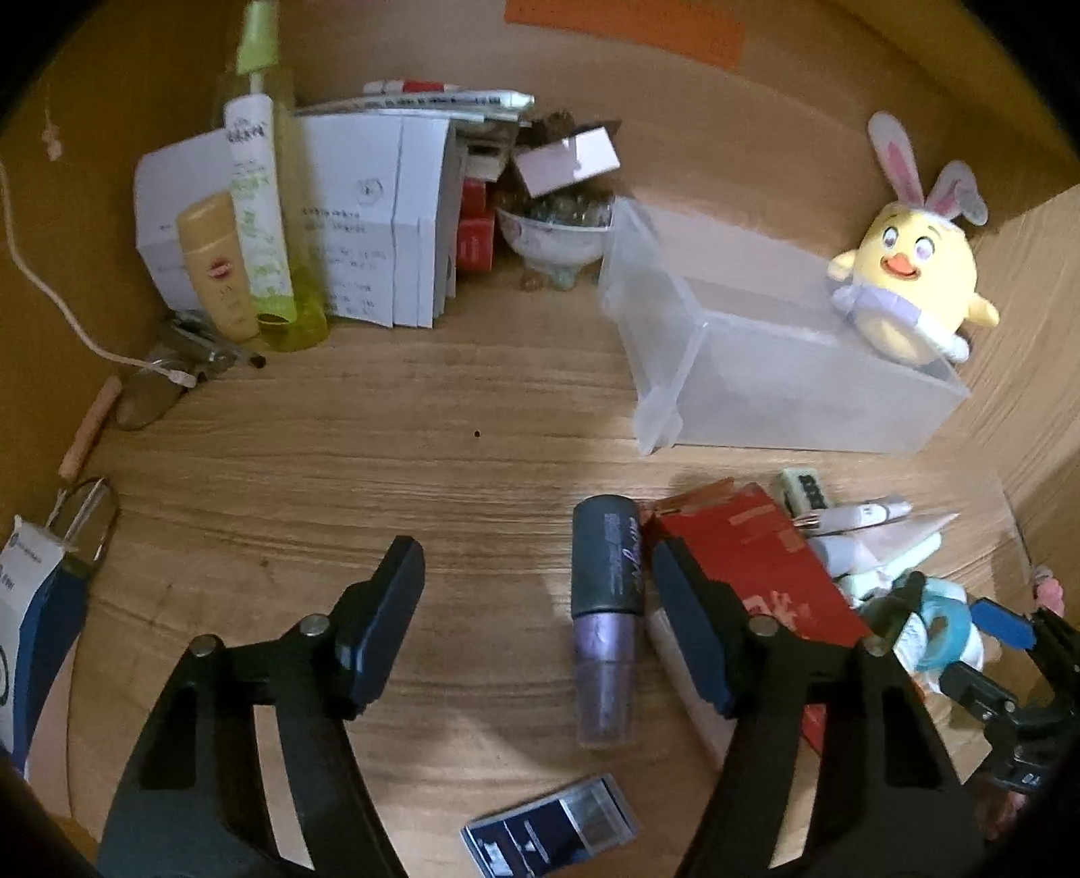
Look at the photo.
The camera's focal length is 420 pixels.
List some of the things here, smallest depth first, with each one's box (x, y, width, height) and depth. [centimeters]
- purple tube bottle: [571, 495, 73, 253]; 12.4 cm
- yellow lotion bottle: [225, 0, 104, 351]; 12.6 cm
- red box: [645, 482, 226, 271]; 13.6 cm
- clear plastic bin: [600, 199, 369, 255]; 14.6 cm
- white marker pen: [793, 496, 119, 40]; 15.2 cm
- yellow lotion bottle: [176, 191, 83, 151]; 16.7 cm
- red box: [460, 178, 29, 40]; 24.3 cm
- red box: [456, 211, 39, 61]; 26.0 cm
- white bowl: [497, 209, 113, 60]; 27.6 cm

